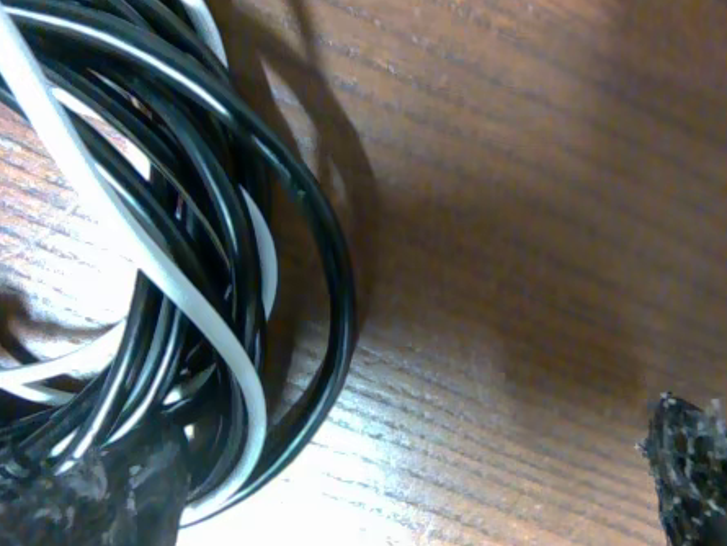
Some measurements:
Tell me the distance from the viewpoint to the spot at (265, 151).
Depth: 7.7 centimetres.
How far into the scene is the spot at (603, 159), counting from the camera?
Around 8.6 centimetres.
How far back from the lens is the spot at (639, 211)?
Estimated at 8.7 centimetres.
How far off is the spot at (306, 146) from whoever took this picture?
Estimated at 8.9 centimetres.
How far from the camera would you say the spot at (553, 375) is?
The spot at (553, 375) sits about 9.5 centimetres away.
